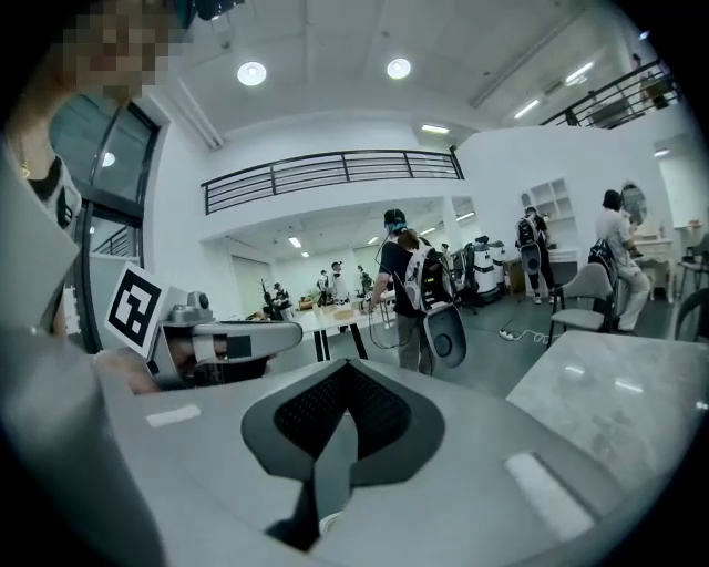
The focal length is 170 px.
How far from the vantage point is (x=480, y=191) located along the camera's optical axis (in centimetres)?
300.6

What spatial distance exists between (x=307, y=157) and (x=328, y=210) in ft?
4.171

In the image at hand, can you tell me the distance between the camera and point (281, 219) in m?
3.005

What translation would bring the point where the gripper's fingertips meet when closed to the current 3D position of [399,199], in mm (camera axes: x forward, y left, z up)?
(3106, -1015, 1707)

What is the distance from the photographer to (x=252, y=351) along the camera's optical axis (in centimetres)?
14.0

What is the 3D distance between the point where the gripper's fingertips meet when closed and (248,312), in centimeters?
523.7

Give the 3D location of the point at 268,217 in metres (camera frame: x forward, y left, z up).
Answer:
(2.852, 1.528, 1.160)

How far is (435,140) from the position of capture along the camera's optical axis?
458.2cm

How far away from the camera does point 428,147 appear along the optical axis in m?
4.508

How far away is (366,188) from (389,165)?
0.951m

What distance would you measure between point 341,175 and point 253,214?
1908 mm

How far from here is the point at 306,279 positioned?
6263 mm

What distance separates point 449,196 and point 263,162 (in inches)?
163.62

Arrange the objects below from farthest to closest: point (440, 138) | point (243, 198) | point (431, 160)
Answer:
point (440, 138)
point (431, 160)
point (243, 198)

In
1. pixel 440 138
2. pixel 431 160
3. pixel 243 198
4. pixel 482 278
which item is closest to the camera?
pixel 482 278

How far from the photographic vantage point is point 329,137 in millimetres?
3086

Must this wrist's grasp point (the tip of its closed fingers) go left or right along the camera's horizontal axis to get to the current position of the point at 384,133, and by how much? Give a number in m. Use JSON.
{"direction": "right", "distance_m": 0.842}

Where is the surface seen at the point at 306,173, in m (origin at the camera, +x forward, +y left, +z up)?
(3.002, 0.893, 2.149)

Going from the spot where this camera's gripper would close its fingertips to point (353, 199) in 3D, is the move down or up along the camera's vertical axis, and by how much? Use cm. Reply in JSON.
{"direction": "up", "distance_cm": 158.2}

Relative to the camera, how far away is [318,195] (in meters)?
2.951

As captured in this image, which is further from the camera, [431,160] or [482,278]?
[431,160]

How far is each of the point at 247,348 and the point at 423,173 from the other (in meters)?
4.561

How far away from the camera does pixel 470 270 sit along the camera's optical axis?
2.347m

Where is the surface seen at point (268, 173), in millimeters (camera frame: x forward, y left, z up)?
(2881, 1663, 2164)

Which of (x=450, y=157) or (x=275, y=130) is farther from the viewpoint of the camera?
(x=450, y=157)

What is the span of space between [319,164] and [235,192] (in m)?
1.839
